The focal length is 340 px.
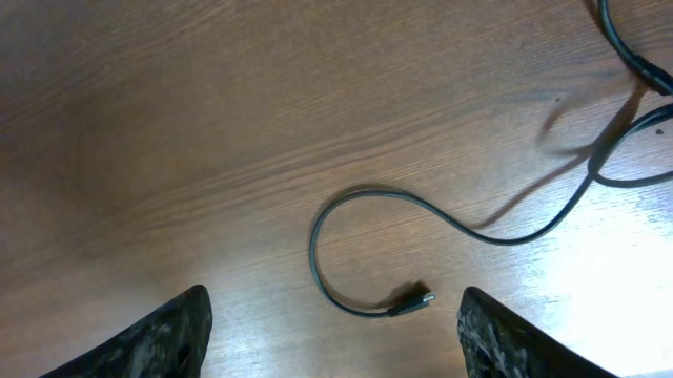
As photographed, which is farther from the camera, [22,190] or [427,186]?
[22,190]

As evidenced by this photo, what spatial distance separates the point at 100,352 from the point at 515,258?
0.349 meters

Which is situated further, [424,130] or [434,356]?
[434,356]

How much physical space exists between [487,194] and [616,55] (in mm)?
149

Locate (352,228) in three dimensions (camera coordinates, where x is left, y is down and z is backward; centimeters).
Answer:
(-2.0, 4.2, -35.0)

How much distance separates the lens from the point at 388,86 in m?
0.308

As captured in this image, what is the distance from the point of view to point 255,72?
0.325 m

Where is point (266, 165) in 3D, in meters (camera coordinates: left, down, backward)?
(0.068, -0.023, -0.347)

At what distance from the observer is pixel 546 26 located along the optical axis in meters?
0.275

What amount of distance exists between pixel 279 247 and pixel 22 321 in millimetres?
403

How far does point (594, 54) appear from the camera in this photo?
27.5cm

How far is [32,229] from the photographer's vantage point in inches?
16.63

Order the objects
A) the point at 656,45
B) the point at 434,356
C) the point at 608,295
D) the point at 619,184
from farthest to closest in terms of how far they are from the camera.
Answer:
the point at 434,356 → the point at 608,295 → the point at 619,184 → the point at 656,45

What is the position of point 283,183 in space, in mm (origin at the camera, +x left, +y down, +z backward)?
(51, -4, -350)

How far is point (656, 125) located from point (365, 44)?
25.2 cm

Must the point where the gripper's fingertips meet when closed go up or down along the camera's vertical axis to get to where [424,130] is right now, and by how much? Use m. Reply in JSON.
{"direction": "up", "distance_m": 0.087}

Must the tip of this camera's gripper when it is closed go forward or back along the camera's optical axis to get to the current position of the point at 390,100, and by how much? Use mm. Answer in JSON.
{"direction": "forward", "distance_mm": 216}

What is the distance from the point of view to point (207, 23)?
0.320 m

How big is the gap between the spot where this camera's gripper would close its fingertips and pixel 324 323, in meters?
0.315

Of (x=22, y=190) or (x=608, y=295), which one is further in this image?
(x=22, y=190)

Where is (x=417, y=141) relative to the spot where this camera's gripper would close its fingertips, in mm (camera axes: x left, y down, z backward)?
(-78, -78, -221)

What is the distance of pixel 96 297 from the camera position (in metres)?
0.434

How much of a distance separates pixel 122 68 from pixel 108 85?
0.083 ft

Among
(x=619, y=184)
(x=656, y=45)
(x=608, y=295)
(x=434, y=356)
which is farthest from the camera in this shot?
(x=434, y=356)

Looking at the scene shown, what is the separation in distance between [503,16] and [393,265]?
246 millimetres

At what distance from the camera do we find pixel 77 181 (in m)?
0.392

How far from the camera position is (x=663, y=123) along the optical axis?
0.279 metres
